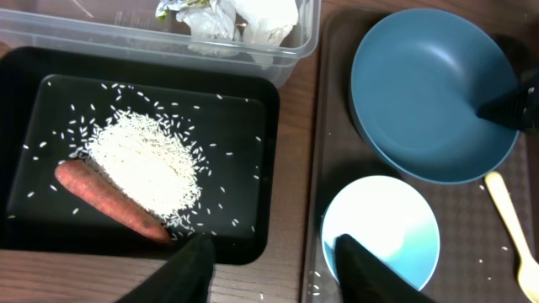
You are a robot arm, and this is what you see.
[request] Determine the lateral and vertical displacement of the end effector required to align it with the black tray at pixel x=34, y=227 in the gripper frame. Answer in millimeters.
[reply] 235 left / 113 down
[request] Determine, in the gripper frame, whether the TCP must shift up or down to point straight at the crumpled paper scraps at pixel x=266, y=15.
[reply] up
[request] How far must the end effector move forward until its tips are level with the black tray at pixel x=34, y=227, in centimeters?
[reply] 13.7
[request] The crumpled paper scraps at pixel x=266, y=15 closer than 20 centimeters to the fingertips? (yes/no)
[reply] no
